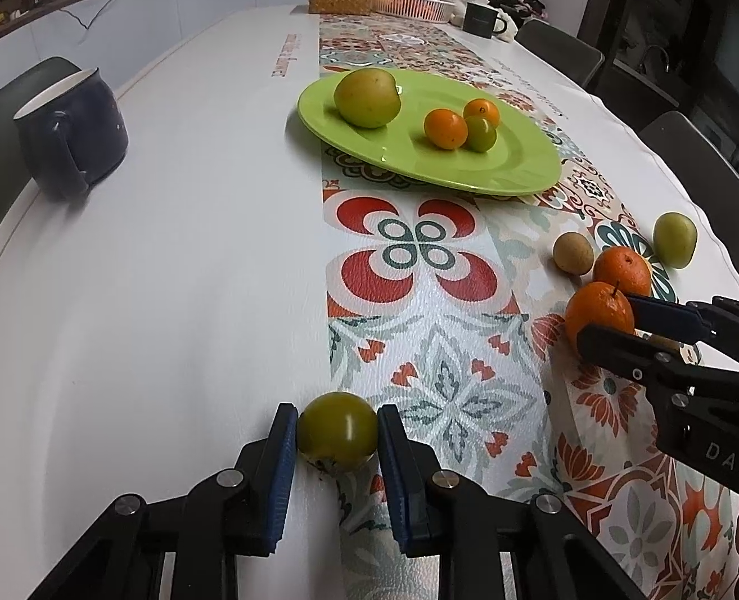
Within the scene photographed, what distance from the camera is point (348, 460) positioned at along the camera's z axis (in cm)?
9.9

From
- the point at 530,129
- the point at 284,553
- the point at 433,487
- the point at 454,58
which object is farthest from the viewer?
the point at 454,58

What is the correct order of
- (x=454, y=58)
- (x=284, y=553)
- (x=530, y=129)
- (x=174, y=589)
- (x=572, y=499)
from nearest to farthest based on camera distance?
(x=174, y=589) → (x=284, y=553) → (x=572, y=499) → (x=530, y=129) → (x=454, y=58)

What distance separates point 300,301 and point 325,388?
43 mm

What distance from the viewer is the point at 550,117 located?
0.365 meters

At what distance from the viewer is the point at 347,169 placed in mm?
219

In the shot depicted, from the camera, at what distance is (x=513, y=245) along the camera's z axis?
0.198 metres

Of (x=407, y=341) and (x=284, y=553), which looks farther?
(x=407, y=341)

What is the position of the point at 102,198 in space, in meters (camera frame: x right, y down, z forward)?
(-0.191, -0.080, 0.188)

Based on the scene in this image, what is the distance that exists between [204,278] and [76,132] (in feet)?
0.531

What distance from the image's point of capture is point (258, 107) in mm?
270

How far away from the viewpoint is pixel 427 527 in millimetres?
61

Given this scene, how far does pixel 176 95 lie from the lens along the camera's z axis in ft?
0.962

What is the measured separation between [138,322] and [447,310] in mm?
150

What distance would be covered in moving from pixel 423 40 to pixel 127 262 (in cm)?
64.4

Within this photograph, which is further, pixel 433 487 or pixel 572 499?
pixel 572 499

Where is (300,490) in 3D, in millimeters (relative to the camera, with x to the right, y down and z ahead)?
(-24, 69, 110)

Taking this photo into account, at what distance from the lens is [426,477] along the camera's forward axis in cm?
7.6

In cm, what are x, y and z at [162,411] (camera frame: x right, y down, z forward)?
(-8.5, 4.5, 11.8)

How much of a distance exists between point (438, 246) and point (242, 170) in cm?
13.7

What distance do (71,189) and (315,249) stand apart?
0.587ft

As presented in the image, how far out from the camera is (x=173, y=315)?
0.472 feet

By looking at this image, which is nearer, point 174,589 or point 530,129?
point 174,589
